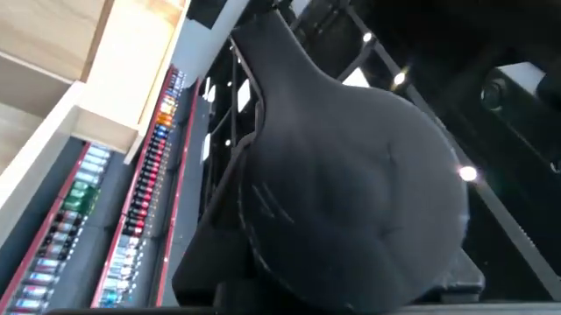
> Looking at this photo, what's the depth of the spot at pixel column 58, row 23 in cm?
Roughly 63.8 cm.
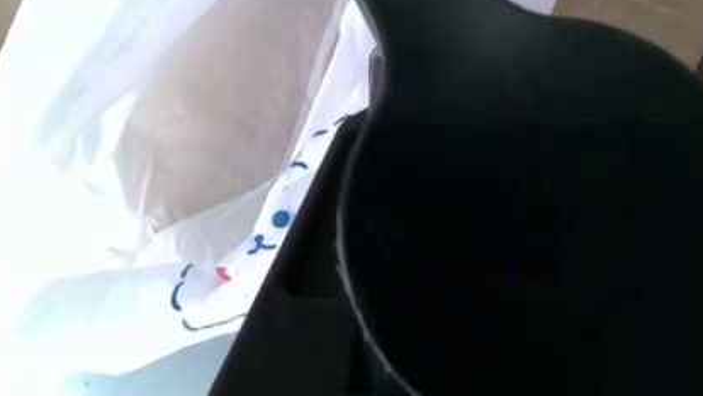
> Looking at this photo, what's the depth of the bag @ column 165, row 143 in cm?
Roughly 31.7 cm.
